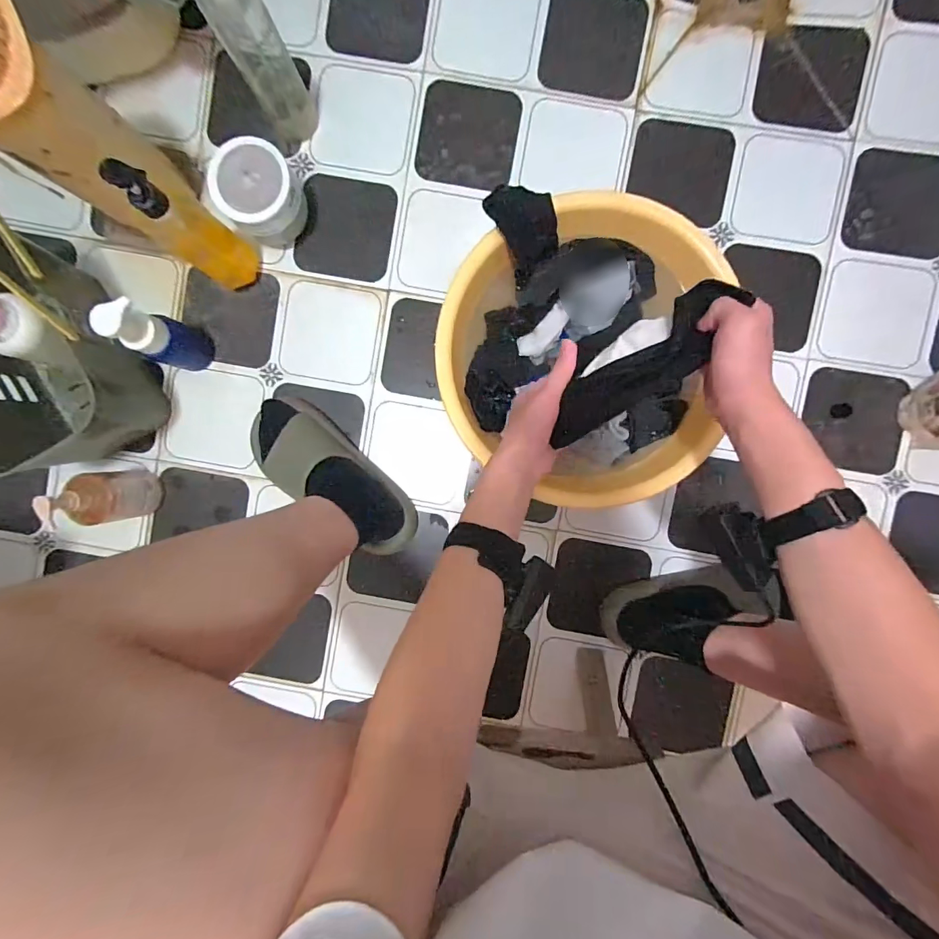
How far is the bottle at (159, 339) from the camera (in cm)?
55.8
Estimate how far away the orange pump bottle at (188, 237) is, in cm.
52.9
